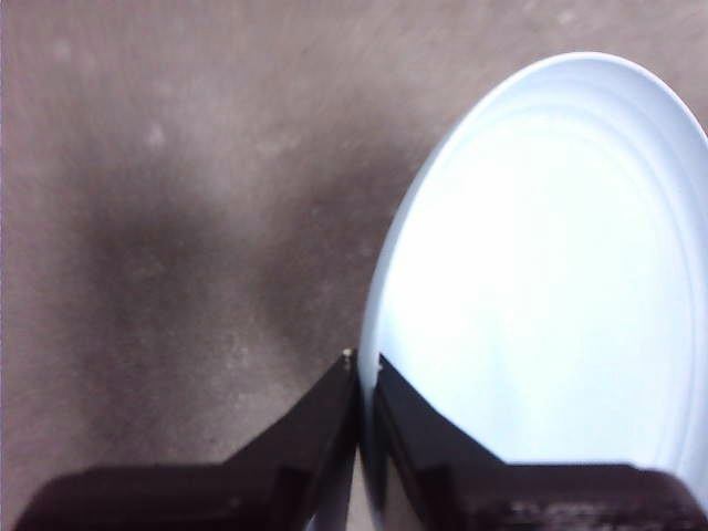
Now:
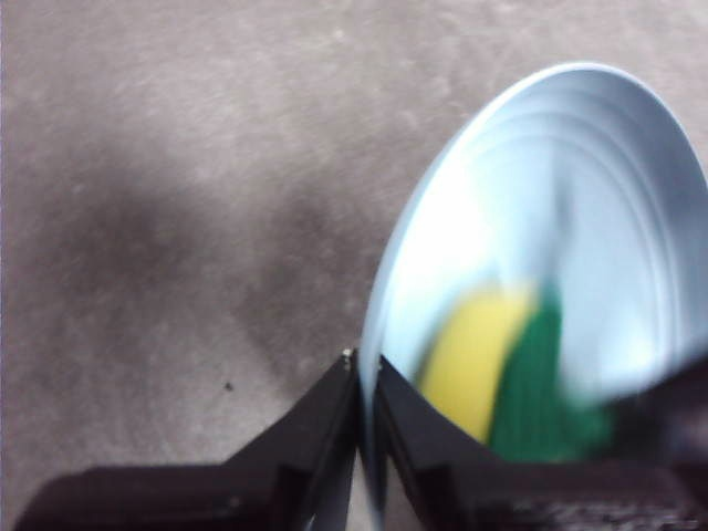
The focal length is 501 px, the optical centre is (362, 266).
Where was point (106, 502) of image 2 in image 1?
on the gripper
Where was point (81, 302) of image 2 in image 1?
[318, 291]
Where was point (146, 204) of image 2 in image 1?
[361, 229]
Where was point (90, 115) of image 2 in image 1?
[327, 163]
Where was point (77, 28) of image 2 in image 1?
[321, 101]
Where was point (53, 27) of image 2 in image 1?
[306, 98]
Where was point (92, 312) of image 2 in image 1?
[324, 299]
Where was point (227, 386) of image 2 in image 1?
hidden
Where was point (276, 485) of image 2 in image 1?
on the gripper
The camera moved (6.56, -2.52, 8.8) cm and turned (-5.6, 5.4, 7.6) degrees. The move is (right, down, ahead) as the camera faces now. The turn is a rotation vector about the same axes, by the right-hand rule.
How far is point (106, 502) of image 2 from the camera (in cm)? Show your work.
Same point in image 1: it moves with the camera, so can't triangulate
Estimated depth ≈ 5.3 cm
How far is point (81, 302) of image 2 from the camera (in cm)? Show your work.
Same point in image 1: (318, 291)
Lens distortion: small
Corrected for the turn = (318, 291) rotated by (5.6, -5.4, -7.6) degrees = (271, 251)
Disparity in x = 271 - 81 = 190 px
Pixels from centre = 271 - 362 = -91 px
Depth = (focal length * move right - pixels from centre * move ahead) / disparity = (501 * 6.56 - (-91) * 8.8) / 190 = (3286.56 - (-800.8)) / 190 = 4087.36 / 190 = 21.5 cm
